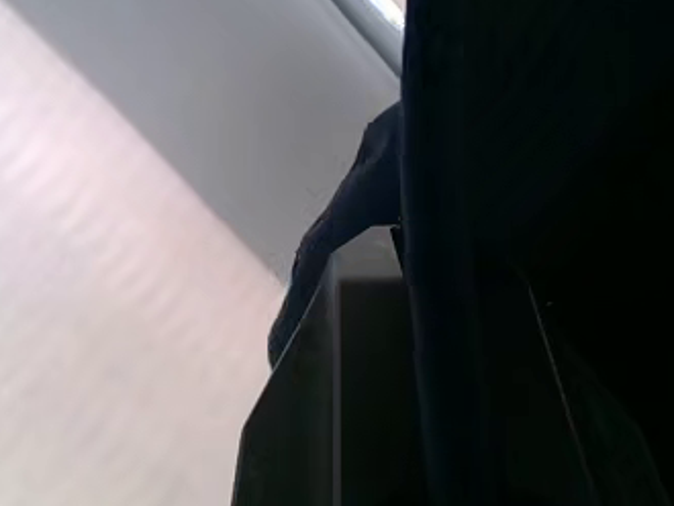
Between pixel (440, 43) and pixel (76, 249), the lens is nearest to pixel (440, 43).
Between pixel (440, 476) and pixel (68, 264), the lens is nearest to pixel (440, 476).
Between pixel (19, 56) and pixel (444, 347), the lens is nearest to pixel (444, 347).
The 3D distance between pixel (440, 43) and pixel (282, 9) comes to 76 cm.
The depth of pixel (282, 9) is 79 cm.
